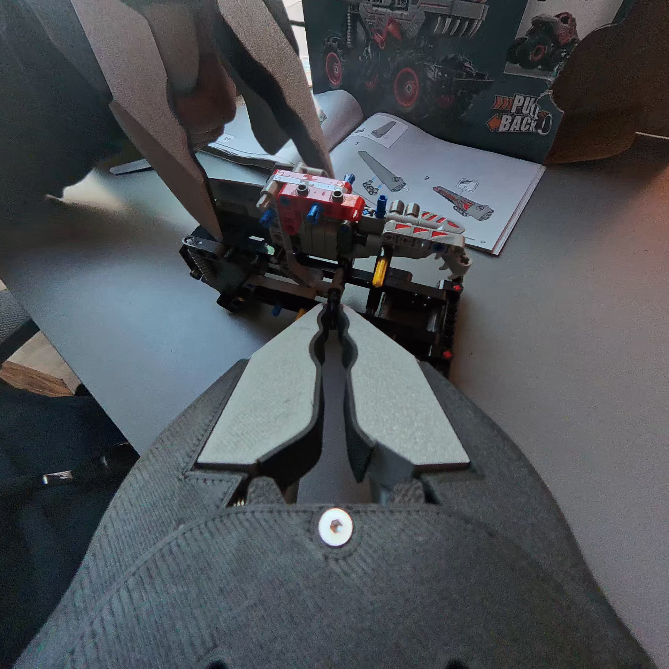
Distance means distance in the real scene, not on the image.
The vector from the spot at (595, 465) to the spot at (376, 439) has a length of 14.8 cm.
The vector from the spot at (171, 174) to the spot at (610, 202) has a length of 31.6 cm.
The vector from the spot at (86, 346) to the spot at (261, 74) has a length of 21.3 cm.
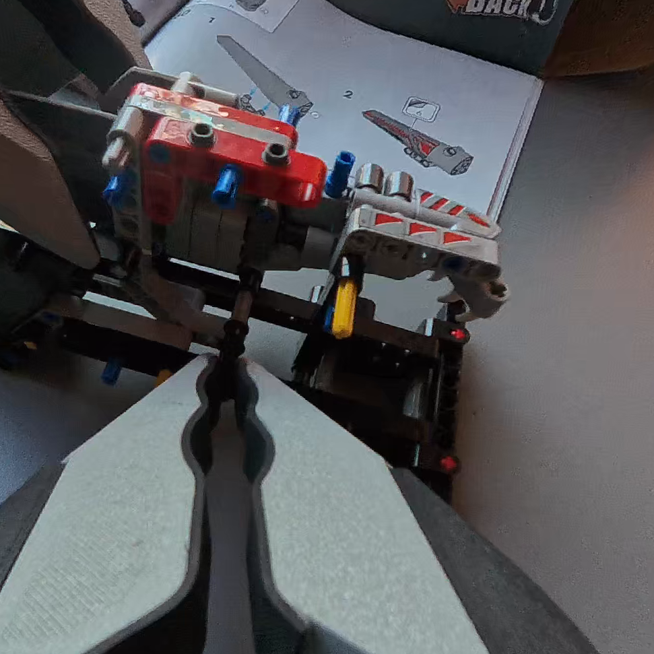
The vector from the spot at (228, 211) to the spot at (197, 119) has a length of 2.0 cm.
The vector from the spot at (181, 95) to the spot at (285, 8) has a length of 22.3 cm.
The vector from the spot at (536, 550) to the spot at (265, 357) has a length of 10.9 cm.
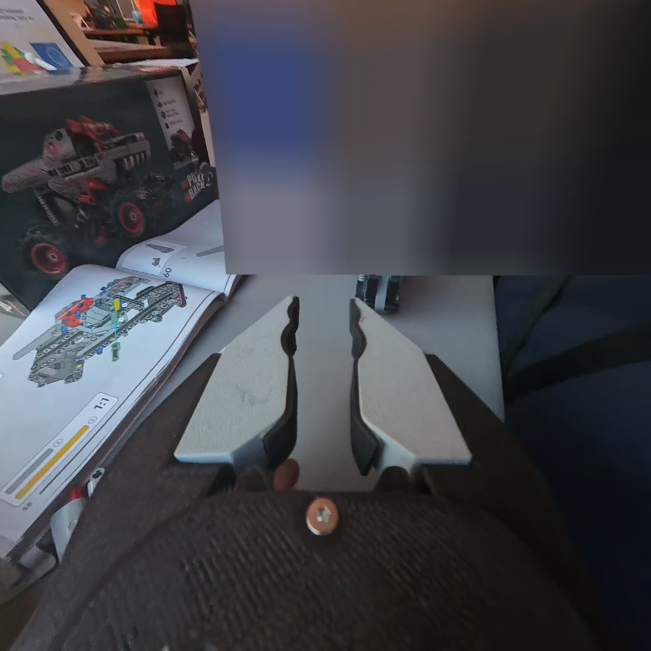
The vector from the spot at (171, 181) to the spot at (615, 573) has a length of 46.9 cm.
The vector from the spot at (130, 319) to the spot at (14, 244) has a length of 9.0 cm.
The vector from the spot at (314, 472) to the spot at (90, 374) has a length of 17.1 cm.
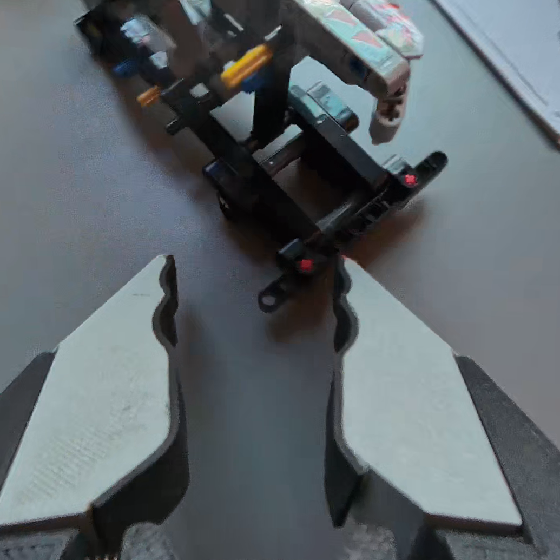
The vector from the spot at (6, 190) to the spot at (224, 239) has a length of 9.7 cm.
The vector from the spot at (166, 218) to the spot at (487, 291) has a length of 12.5 cm.
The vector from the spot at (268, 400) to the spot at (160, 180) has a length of 10.0 cm.
